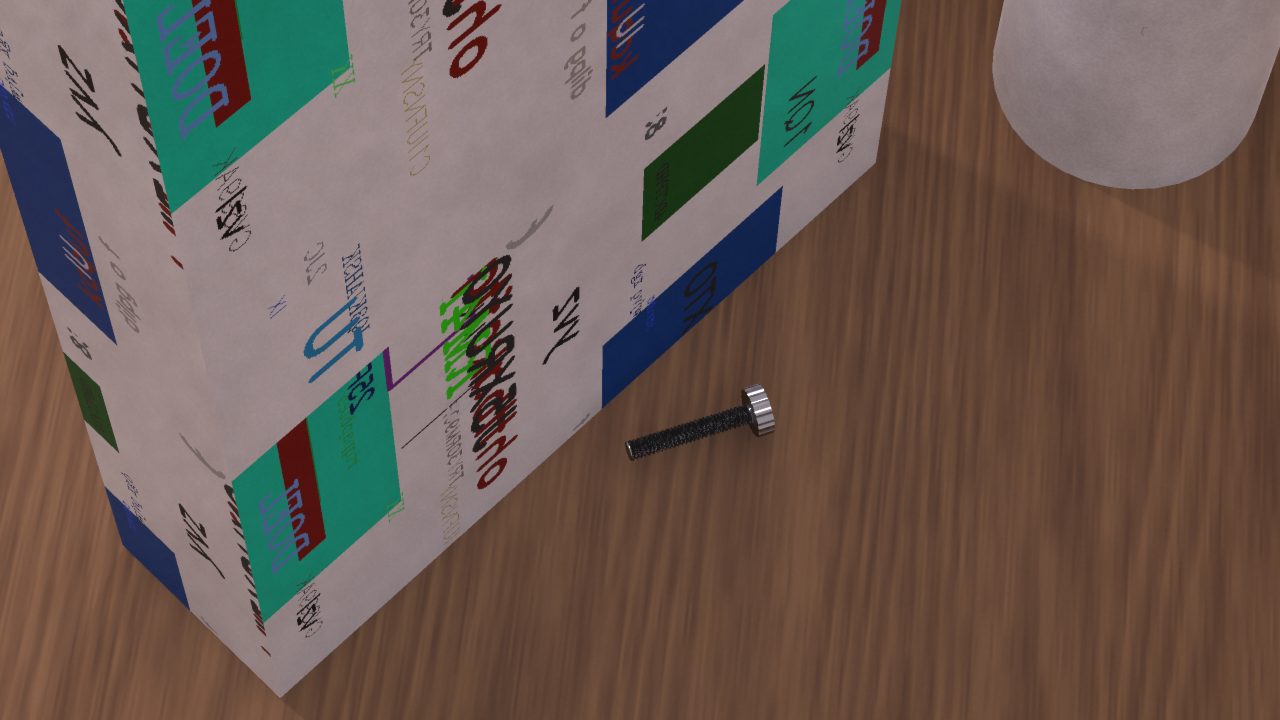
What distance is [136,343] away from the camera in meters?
0.599

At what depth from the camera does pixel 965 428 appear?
0.751m

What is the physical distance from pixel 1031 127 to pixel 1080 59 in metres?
0.040

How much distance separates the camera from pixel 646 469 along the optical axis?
2.442 ft

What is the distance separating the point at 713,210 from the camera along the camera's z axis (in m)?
0.718

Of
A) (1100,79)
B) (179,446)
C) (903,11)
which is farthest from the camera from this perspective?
(903,11)

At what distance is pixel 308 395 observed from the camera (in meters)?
0.616

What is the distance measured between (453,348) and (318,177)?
0.345 feet

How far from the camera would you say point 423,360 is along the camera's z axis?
648 millimetres

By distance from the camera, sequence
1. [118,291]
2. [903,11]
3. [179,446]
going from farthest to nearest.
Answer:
[903,11] > [179,446] > [118,291]

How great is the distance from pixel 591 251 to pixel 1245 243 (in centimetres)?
18.5

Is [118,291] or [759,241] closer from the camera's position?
[118,291]

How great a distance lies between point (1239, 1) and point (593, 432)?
0.584 ft

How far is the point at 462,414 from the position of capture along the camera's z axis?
0.685 meters

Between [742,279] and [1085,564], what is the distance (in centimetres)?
10.7

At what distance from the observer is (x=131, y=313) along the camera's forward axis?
0.586 metres

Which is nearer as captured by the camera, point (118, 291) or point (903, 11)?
point (118, 291)

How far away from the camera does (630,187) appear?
2.201 feet

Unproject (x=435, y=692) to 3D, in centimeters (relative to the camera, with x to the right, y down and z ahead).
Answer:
(-4.6, 7.5, 71.8)

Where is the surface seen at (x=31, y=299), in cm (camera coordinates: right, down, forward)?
(-14.5, -1.4, 76.2)

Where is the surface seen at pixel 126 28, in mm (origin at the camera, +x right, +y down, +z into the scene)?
(-77, -49, 477)

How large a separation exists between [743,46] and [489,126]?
88mm

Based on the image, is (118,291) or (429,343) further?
(429,343)
